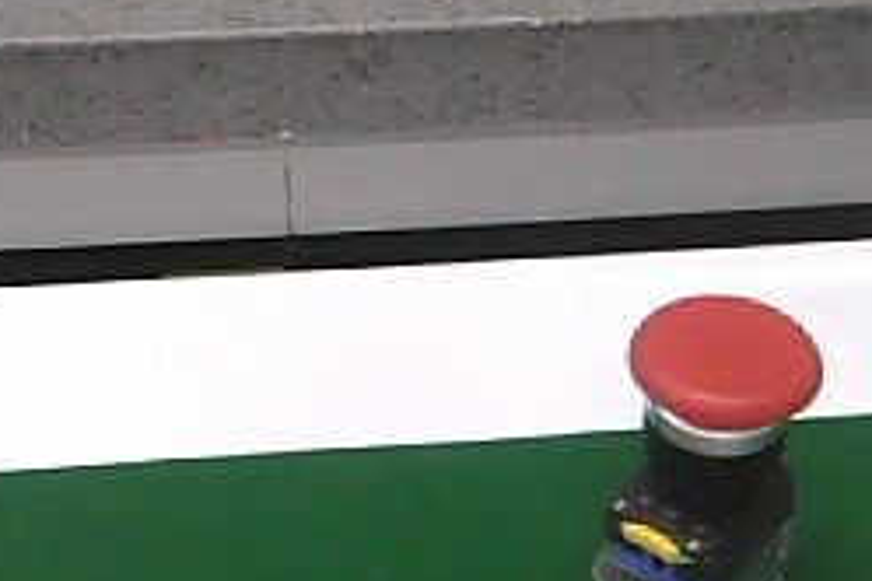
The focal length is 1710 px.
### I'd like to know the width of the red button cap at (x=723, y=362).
roughly 3.8 cm

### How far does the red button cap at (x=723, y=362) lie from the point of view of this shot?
roughly 34.9 cm

